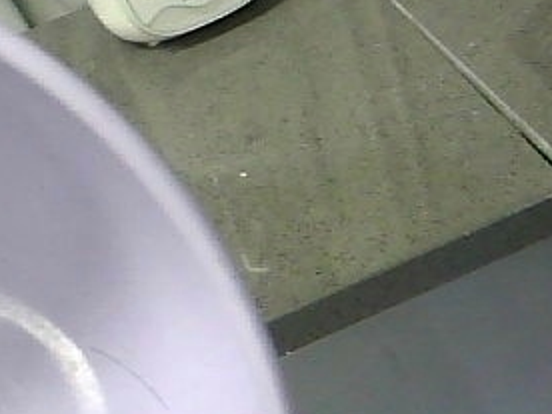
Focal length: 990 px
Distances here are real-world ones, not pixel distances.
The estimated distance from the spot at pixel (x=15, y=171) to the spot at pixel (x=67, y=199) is 9mm.
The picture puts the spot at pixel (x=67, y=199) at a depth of 150mm.
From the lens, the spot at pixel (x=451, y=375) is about 799mm away.
